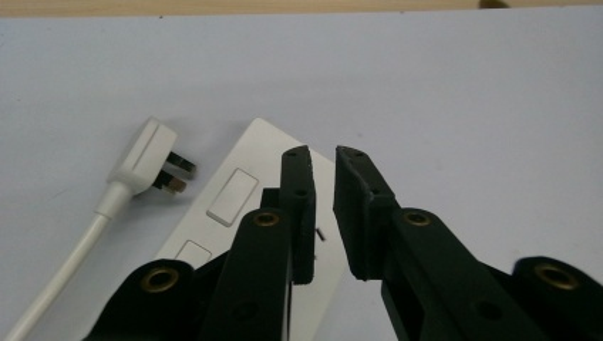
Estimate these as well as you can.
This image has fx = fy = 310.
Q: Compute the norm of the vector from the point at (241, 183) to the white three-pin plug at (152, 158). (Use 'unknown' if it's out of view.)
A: 4.5 cm.
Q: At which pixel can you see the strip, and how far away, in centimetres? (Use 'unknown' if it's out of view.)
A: (236, 186), 16.4 cm
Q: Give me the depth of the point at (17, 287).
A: 14.7 cm.
